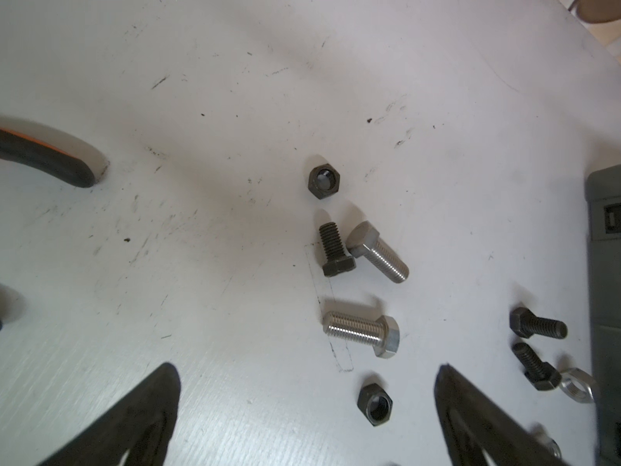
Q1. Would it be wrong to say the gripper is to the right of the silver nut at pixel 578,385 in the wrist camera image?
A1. yes

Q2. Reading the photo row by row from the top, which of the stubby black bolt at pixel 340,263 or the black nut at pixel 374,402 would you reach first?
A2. the stubby black bolt

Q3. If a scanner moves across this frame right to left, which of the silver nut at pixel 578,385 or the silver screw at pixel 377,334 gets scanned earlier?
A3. the silver nut

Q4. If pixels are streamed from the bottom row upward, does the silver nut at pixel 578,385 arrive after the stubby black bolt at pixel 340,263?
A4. no

